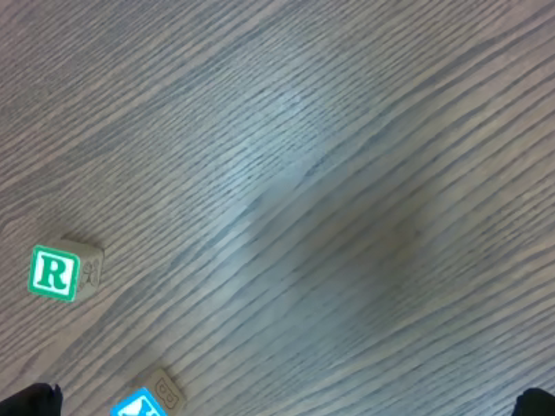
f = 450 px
Operator check: the green-faced cube seen at (65, 261) left or right of TCP?

Left

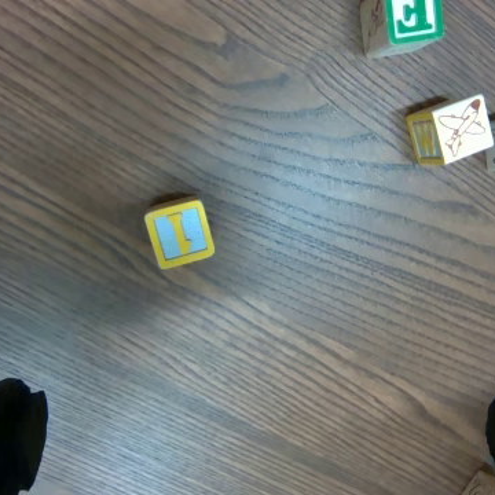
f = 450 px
Operator check: the yellow-rimmed cube seen at (176, 222) left or right of TCP?

Left

